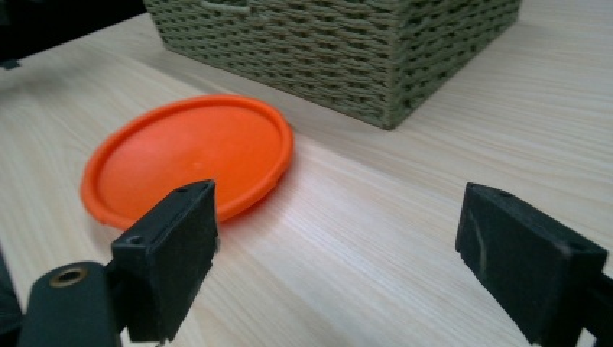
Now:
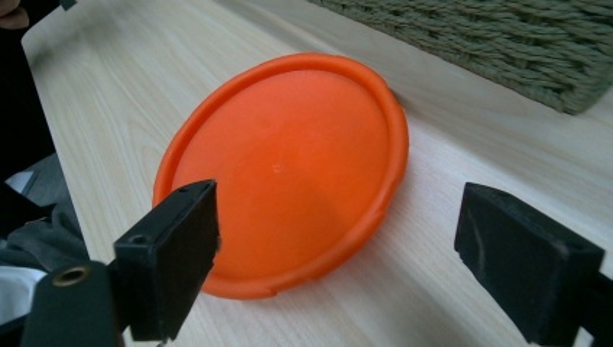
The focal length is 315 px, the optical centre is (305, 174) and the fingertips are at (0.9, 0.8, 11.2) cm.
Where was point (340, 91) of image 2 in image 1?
[250, 118]
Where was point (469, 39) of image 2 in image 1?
[329, 88]
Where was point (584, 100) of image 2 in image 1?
[389, 117]
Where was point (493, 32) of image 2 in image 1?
[340, 82]
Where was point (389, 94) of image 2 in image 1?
[284, 121]
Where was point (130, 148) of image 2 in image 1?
[63, 163]
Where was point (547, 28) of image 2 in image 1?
[362, 76]
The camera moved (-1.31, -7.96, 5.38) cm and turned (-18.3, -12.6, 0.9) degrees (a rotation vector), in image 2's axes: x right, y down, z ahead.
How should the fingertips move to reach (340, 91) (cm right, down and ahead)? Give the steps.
In image 1: (250, 118)
Lens distortion: small
Without the rotation = (250, 118) rotated by (18.3, 12.6, -0.9) degrees = (316, 6)
Parallax in y = 6 - 91 = -85 px
Pixels from centre = 6 - 174 = -168 px
Depth = (focal length * move down - pixels from centre * move ahead) / parallax = (315 * (-7.96) - (-168) * 5.38) / (-85) = (-2507.4 - (-903.84)) / (-85) = -1603.56 / (-85) = 18.9 cm
Right of the camera = (x - centre x) * depth / focal length = (340 - 305) * 18.9 / 315 = 2.1 cm
Down from the camera = (y - centre y) * depth / focal length = (91 - 174) * 18.9 / 315 = -5.0 cm
From the fingertips = (right, down, depth) - fingertips = (2.1, -5.0, 18.9) - (0.9, 0.8, 11.2) = (1.2, -5.8, 7.7) cm
Would the fingertips close on that exact spot? no
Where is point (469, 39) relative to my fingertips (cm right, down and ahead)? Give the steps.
In image 1: (329, 88)
Lens distortion: small
Without the rotation = (329, 88) rotated by (18.3, 12.6, -0.9) degrees = (409, -44)
Parallax in y = -44 - 39 = -83 px
Pixels from centre = -44 - 174 = -218 px
Depth = (focal length * move down - pixels from centre * move ahead) / parallax = (315 * (-7.96) - (-218) * 5.38) / (-83) = (-2507.4 - (-1172.84)) / (-83) = -1334.56 / (-83) = 16.1 cm
Right of the camera: about 8.5 cm
Down from the camera: about -7.0 cm
From the fingertips = (right, down, depth) - fingertips = (8.5, -7.0, 16.1) - (0.9, 0.8, 11.2) = (7.6, -7.8, 4.9) cm
Would the fingertips close on that exact spot? no
